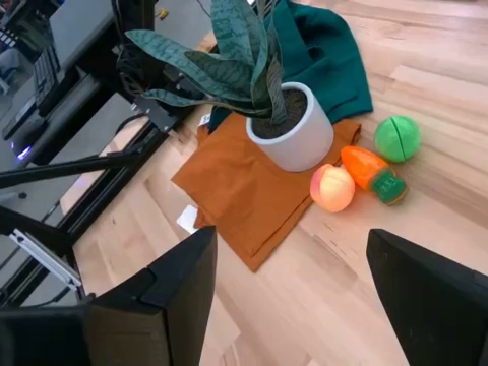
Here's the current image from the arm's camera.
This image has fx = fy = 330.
Considering the white plant pot near <290, 128> and the peach-coloured fruit near <330, 188>, the object farther from the gripper's fingertips is the white plant pot.
direction to move the white plant pot near <290, 128> to reach the green ball, left or right: right
The orange carrot is, relative to the gripper in this image, on the right.
